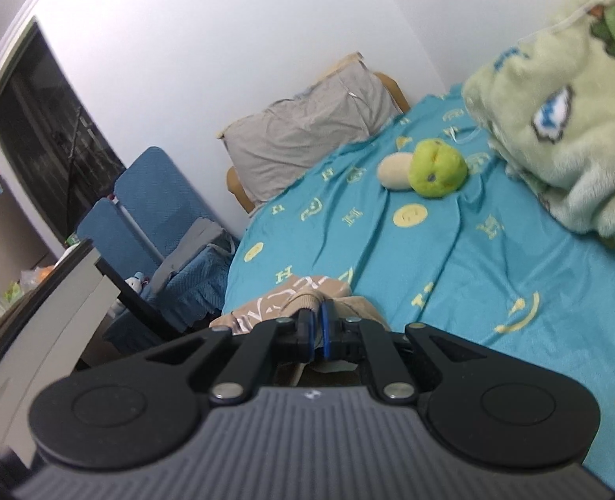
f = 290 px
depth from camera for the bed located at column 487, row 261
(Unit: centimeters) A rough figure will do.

32 cm

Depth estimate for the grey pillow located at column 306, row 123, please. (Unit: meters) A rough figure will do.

1.01 m

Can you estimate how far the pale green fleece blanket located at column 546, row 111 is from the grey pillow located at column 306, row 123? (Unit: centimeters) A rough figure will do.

90 cm

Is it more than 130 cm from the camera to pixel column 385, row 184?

No

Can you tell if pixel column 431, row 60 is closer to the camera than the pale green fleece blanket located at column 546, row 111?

No

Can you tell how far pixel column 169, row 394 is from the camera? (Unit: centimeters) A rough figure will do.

5 cm

